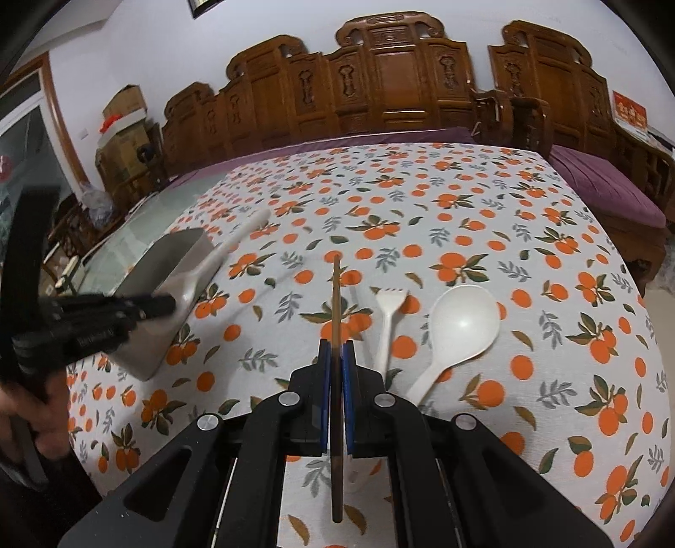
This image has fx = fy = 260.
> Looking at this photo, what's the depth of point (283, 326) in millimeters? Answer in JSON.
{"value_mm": 234}
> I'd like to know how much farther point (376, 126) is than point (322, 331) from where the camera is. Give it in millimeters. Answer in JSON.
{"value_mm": 828}
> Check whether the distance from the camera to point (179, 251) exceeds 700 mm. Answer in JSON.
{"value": false}
